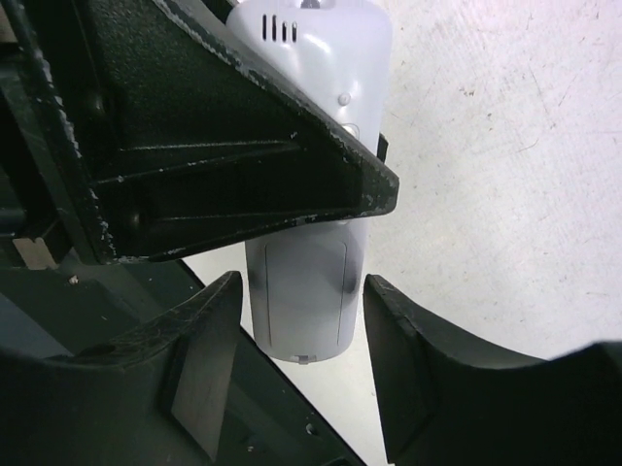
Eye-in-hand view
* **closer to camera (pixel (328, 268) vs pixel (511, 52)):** pixel (328, 268)
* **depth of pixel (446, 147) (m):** 0.307
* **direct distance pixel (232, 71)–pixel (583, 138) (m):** 0.339
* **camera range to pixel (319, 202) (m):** 0.110
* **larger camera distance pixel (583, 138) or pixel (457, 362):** pixel (583, 138)
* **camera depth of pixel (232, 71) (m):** 0.086
